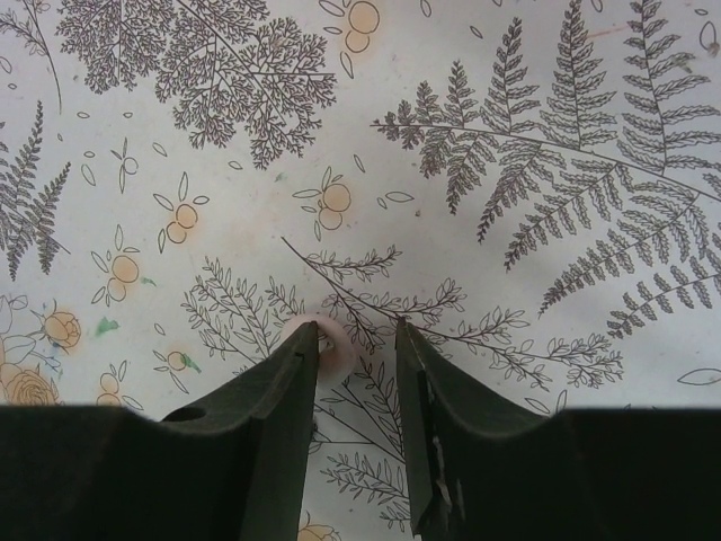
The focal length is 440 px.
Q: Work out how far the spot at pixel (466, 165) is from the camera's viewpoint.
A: The camera is 14.4cm from the spot at pixel (466, 165).
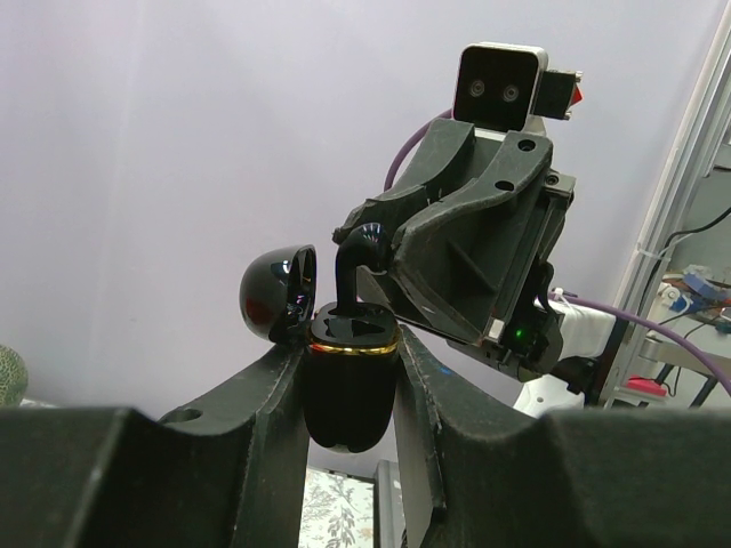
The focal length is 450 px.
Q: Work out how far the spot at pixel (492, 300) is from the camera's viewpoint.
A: The camera is 18.7cm from the spot at pixel (492, 300).
